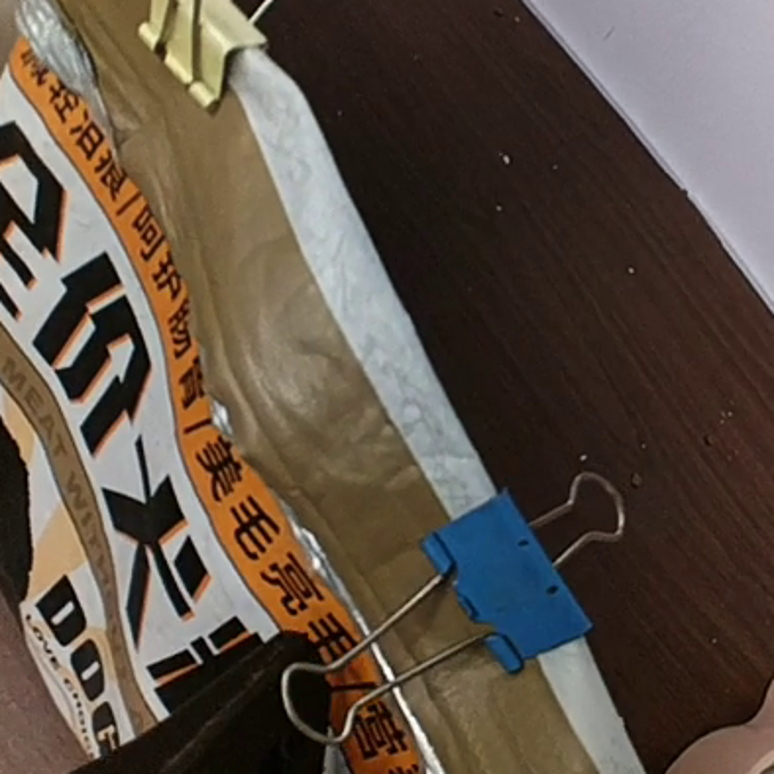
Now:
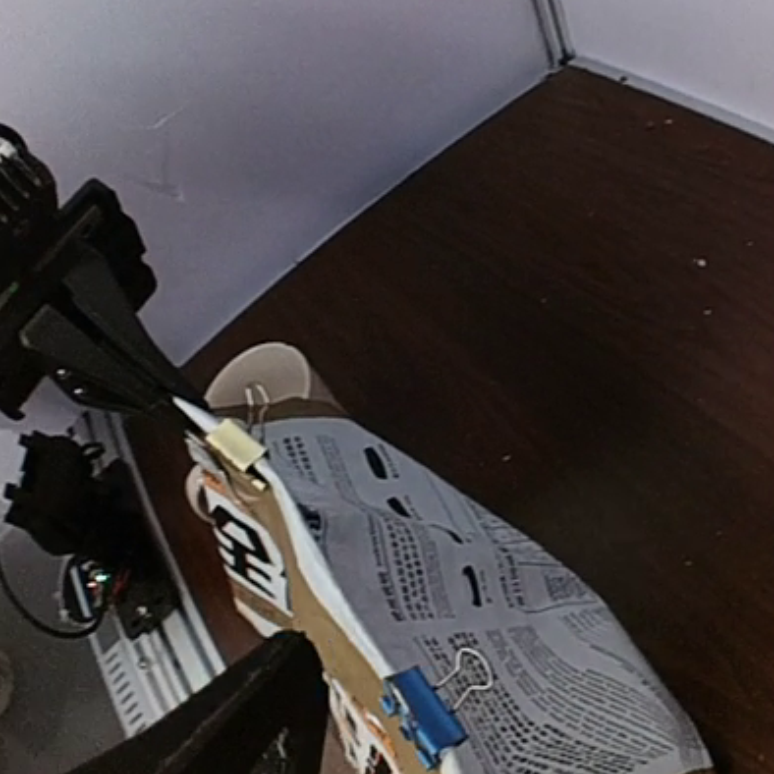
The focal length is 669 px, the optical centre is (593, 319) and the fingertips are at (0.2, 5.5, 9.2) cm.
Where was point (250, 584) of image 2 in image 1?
out of view
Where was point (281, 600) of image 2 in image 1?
[31, 324]
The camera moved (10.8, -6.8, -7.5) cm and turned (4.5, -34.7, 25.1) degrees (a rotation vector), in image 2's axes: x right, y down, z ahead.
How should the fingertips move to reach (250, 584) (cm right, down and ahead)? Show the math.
Match in image 1: out of view, so can't triangulate
Depth: about 26.2 cm
Right of the camera: about -15.7 cm
Down from the camera: about 12.1 cm
From the fingertips = (right, down, depth) - fingertips = (-15.7, 12.1, 26.2) - (0.2, 5.5, 9.2) = (-15.9, 6.6, 17.0) cm
Would the fingertips close on that exact spot? no
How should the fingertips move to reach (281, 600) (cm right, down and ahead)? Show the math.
Match in image 1: (31, 324)
Lens distortion: noticeable, but triangulation still works here
Without the rotation = (31, 324) rotated by (-4.5, 34.7, -25.1) degrees = (568, 480)
Parallax in x = 568 - 281 = 287 px
Pixels from centre = 568 - 593 = -25 px
Depth = (focal length * move right - pixels from centre * move ahead) / parallax = (669 * 10.8 - (-25) * (-7.5)) / 287 = (7225.2 - 187.5) / 287 = 7037.7 / 287 = 24.5 cm
Right of the camera: about -13.2 cm
Down from the camera: about 11.9 cm
From the fingertips = (right, down, depth) - fingertips = (-13.2, 11.9, 24.5) - (0.2, 5.5, 9.2) = (-13.4, 6.4, 15.3) cm
Would the fingertips close on that exact spot? no
